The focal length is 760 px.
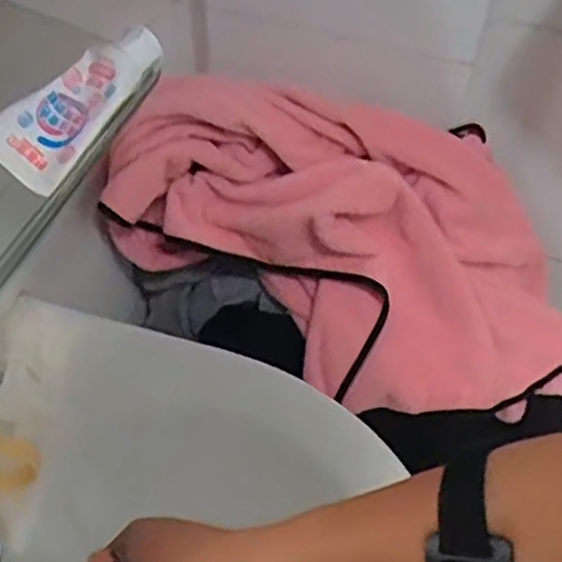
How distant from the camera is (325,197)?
66.2 cm

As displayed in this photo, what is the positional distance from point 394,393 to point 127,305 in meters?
0.331

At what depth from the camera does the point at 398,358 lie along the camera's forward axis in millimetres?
695

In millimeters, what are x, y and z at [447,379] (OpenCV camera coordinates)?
(155, 92, 695)

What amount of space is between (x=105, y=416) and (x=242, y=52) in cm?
38.0

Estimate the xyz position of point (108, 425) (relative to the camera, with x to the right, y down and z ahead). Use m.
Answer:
(-0.124, 0.104, 0.539)

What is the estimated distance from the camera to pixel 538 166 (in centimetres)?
80.9

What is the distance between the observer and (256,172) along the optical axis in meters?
0.674

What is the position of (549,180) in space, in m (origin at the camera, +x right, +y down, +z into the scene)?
(0.289, -0.108, 0.819)

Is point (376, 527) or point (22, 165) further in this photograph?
point (22, 165)

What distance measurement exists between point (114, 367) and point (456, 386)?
0.320 meters

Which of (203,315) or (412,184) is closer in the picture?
(412,184)

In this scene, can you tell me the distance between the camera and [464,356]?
0.694m

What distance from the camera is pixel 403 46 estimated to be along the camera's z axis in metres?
0.696

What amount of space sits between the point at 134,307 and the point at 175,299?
0.071 meters

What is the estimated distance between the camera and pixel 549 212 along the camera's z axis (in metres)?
0.865

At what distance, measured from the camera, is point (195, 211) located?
2.243 ft

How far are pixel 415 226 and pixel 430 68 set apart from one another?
0.479 ft

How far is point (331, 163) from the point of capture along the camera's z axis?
65.6 centimetres

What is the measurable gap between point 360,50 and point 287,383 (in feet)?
1.091

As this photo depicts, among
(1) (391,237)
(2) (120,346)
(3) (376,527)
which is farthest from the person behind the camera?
(1) (391,237)

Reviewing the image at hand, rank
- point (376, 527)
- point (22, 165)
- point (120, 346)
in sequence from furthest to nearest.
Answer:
point (120, 346) → point (22, 165) → point (376, 527)

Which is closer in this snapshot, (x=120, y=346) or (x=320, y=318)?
(x=120, y=346)
